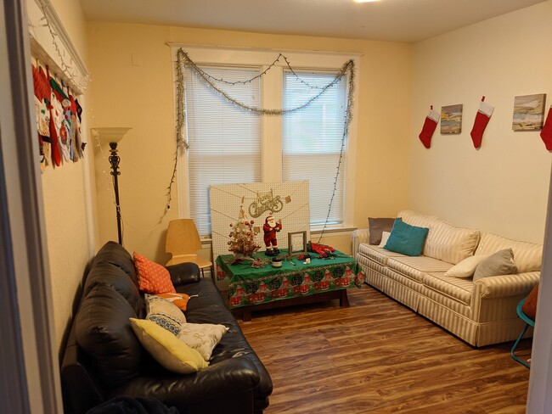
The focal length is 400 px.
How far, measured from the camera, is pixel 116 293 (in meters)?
2.12

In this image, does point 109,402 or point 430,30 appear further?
point 430,30

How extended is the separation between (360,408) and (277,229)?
196cm

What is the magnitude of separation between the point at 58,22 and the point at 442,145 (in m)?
3.83

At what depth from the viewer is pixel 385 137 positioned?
191 inches

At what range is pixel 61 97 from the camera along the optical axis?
2107mm

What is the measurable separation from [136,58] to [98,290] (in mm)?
2683

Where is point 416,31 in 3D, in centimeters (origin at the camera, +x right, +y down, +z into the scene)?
(148, -185, 424)

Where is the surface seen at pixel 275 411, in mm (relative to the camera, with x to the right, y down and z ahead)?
(-3, 1213, 2383)

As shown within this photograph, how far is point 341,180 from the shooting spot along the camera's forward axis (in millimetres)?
4809

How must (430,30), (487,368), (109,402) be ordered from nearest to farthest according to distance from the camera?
(109,402), (487,368), (430,30)

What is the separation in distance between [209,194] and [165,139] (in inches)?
28.4

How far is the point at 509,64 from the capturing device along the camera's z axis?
356 centimetres

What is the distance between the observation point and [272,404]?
2451mm

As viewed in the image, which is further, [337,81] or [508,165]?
[337,81]

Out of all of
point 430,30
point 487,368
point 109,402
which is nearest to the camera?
point 109,402

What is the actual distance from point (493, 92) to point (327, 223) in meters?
2.19

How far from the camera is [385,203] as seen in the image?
4.98 m

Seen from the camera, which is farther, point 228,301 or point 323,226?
point 323,226

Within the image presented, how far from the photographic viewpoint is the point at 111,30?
12.5 feet

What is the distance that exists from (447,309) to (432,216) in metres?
1.47

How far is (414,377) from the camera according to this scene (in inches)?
107

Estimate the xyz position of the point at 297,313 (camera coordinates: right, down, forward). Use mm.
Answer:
(205, 1008, 3797)
